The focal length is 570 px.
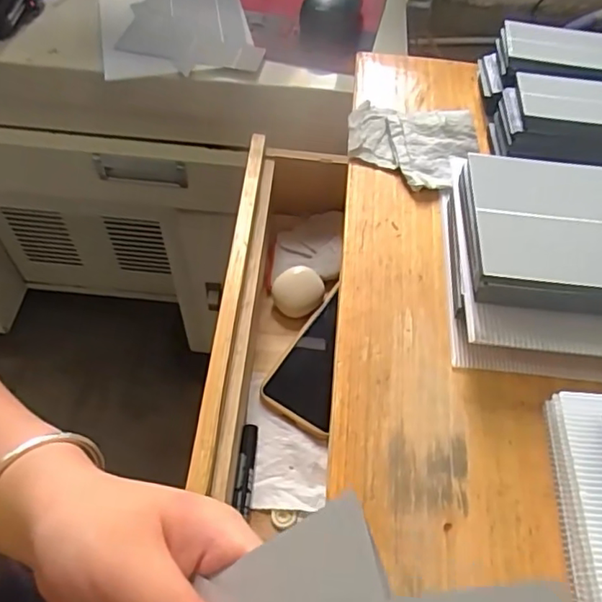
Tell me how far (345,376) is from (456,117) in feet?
0.823

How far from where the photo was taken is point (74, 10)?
0.666 meters

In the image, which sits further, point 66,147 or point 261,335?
point 66,147

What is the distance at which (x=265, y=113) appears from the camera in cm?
62.3

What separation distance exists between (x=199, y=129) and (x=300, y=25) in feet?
0.547

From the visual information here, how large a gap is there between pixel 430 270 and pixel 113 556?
0.282 m

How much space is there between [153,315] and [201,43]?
0.681m

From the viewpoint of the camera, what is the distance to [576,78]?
0.446 m

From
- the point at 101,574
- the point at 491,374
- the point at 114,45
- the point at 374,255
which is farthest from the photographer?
the point at 114,45

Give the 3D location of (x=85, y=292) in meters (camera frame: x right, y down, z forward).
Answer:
(-0.449, -0.018, 1.184)

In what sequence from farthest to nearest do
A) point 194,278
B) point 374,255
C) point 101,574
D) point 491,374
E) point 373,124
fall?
point 194,278
point 373,124
point 374,255
point 491,374
point 101,574

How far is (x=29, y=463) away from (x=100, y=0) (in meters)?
0.604

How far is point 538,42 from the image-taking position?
1.534ft

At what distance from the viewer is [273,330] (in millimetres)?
565

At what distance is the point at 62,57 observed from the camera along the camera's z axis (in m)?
0.606

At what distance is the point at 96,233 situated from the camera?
3.403 ft

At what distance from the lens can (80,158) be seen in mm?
678

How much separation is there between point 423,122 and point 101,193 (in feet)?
1.457

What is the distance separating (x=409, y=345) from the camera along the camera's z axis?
0.370 metres

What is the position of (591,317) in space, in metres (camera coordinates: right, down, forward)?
(0.180, 0.010, 0.354)

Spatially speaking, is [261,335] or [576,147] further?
[261,335]

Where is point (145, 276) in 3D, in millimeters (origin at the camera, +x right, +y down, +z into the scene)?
(-308, -48, 1125)
